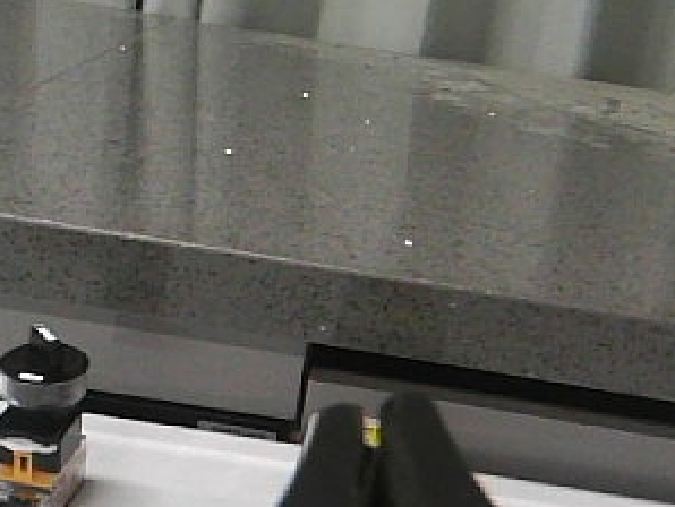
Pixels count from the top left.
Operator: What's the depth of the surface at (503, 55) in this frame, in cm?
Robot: roughly 115.9 cm
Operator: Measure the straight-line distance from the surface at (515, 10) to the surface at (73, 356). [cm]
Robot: roughly 80.2 cm
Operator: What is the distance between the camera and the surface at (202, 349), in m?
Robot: roughly 0.539 m
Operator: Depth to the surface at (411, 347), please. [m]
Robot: roughly 0.518 m
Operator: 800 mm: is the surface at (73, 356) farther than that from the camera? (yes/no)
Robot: no
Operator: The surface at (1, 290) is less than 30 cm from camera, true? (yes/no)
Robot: no
